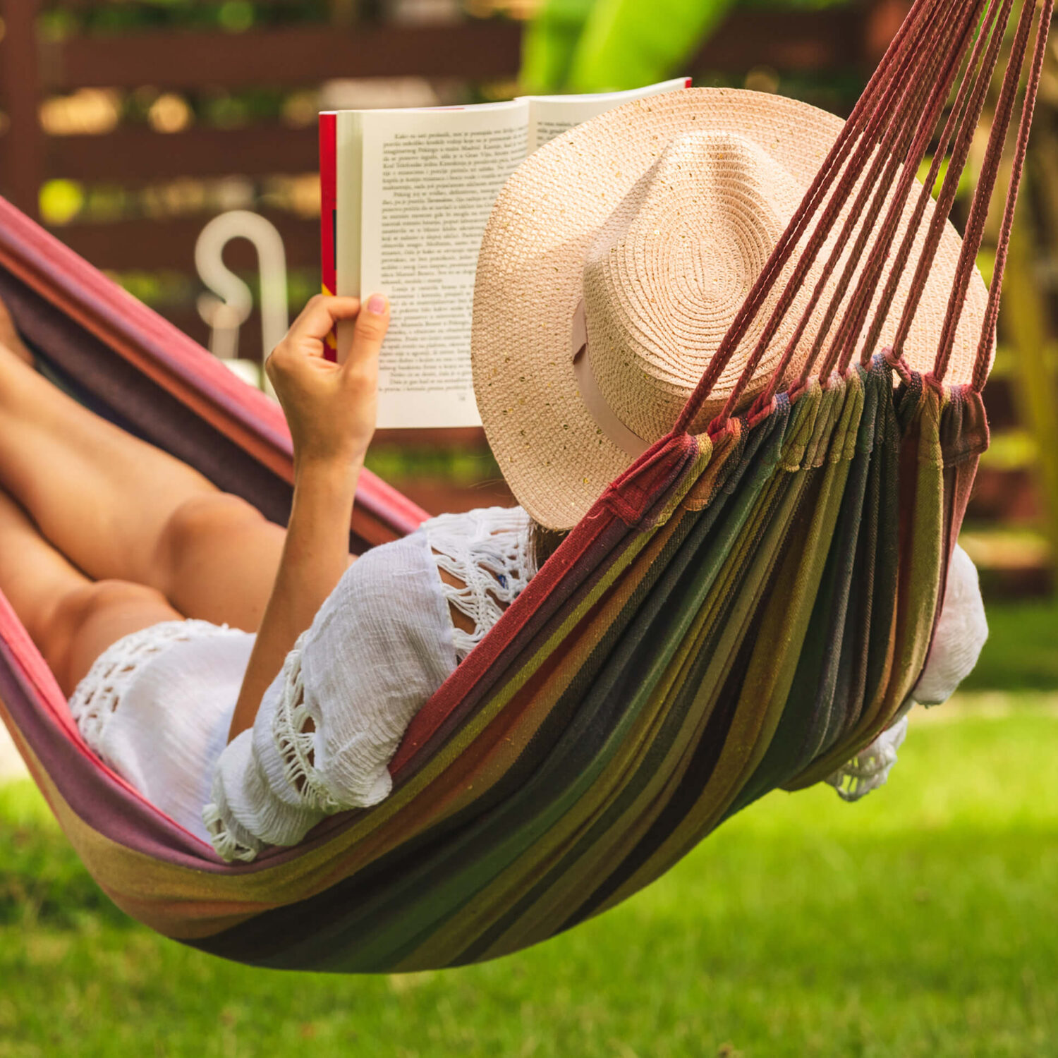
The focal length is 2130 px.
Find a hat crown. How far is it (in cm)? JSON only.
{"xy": [680, 273], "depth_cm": 127.9}
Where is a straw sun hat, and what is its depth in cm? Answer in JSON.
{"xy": [649, 283], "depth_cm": 127.1}
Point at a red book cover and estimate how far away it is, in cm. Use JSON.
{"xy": [328, 209], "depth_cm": 151.6}
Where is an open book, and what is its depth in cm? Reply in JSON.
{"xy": [427, 230], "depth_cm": 153.3}
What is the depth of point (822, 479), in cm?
125.1
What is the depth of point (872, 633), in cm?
133.4
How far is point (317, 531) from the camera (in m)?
1.411
